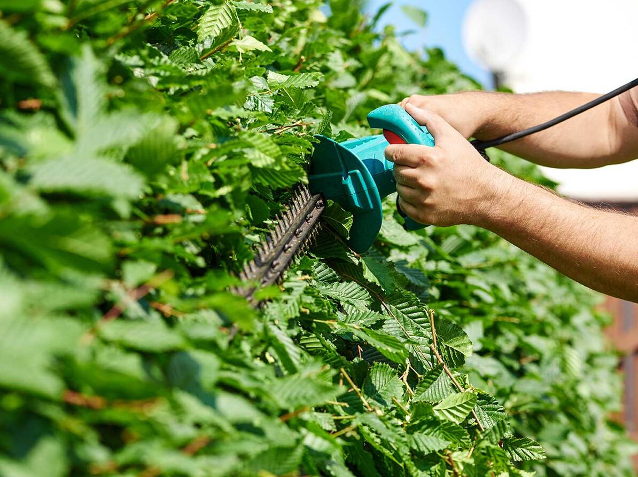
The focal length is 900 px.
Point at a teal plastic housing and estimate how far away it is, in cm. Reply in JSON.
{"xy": [364, 172], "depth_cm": 92.2}
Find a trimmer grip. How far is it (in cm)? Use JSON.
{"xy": [401, 135], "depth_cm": 95.7}
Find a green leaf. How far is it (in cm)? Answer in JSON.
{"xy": [86, 177], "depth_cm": 63.9}
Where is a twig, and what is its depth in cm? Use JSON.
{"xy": [390, 312], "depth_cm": 95.0}
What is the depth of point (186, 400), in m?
0.649
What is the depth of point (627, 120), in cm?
133.6
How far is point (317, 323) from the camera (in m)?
0.858
